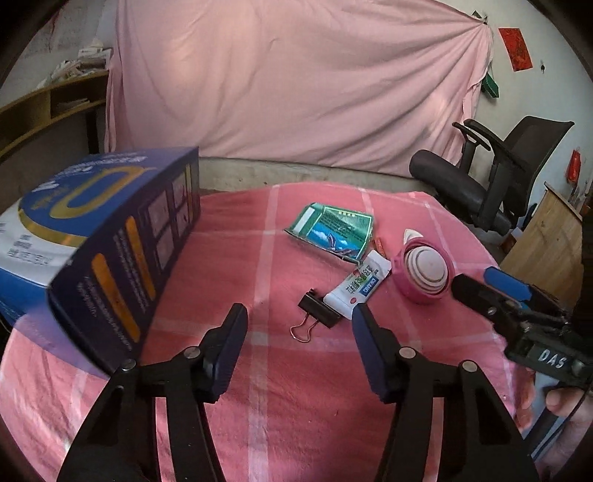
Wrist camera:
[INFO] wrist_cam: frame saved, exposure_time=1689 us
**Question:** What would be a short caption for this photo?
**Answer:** Robot gripper facing a cluttered table

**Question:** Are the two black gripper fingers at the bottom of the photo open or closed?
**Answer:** Open

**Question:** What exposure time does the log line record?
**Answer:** 1689 us

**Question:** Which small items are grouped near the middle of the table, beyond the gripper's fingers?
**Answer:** Green packet, white tube, binder clip, pink roll

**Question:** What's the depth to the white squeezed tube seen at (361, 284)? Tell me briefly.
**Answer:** 155 mm.

